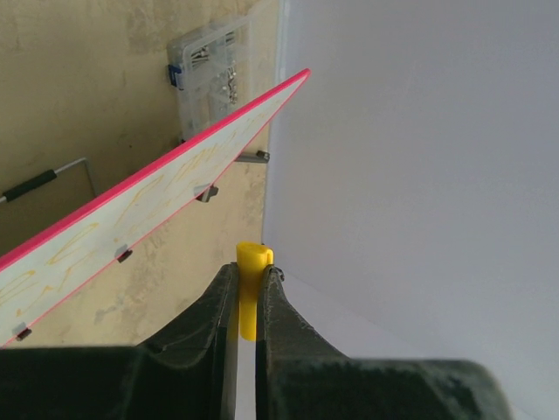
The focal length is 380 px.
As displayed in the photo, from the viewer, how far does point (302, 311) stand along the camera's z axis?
1.042 m

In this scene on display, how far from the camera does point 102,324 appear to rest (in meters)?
0.601

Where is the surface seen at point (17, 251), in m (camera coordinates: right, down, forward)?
(-0.141, 0.022, 0.197)

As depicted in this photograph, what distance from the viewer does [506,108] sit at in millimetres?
547

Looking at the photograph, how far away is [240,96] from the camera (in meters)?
0.580

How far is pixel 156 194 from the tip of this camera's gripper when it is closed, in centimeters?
22.8

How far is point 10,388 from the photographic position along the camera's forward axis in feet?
0.102

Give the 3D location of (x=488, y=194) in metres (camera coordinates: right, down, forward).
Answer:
(0.351, -0.026, 0.635)

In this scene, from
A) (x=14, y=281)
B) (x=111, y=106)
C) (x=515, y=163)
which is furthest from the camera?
(x=515, y=163)

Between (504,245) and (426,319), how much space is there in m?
0.301

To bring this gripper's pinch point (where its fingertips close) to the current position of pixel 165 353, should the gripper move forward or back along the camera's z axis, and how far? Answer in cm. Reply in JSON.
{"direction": "back", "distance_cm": 8.0}

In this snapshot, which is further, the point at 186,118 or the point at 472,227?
the point at 472,227

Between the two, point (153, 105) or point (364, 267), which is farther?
point (364, 267)

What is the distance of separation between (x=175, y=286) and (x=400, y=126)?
1.713 ft

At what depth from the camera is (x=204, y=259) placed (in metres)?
0.801

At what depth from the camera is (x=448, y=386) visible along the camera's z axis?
32 mm

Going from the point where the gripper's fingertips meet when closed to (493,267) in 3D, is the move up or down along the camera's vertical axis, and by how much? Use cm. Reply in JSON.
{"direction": "down", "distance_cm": 8.2}

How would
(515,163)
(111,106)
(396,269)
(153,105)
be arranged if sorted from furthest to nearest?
(396,269)
(515,163)
(153,105)
(111,106)

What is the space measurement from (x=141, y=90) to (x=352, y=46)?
0.353 meters

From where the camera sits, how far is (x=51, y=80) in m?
0.355

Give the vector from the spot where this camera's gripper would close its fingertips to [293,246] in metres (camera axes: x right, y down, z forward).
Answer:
(0.050, 0.072, 0.870)

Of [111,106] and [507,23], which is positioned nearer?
[111,106]

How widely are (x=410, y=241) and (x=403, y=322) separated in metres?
0.274

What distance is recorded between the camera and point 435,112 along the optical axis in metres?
0.605

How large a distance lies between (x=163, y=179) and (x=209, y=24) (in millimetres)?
284

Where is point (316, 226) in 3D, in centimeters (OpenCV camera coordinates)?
(9.0, 3.9, 92.2)

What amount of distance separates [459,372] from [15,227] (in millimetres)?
465
